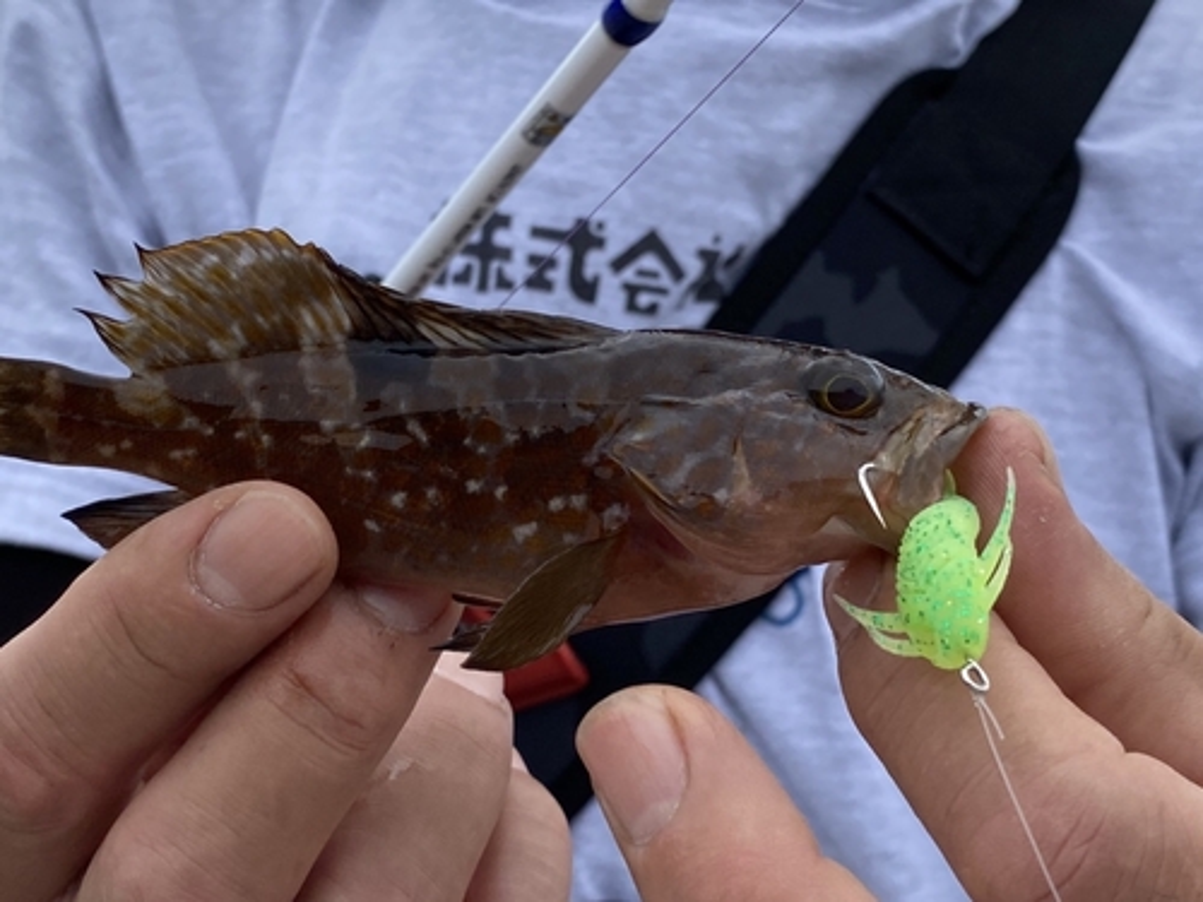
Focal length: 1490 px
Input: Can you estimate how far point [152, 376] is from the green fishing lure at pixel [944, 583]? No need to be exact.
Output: 10cm
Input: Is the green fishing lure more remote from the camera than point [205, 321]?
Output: Nope
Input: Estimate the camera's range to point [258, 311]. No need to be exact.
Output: 18cm
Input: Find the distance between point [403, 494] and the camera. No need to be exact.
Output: 18cm
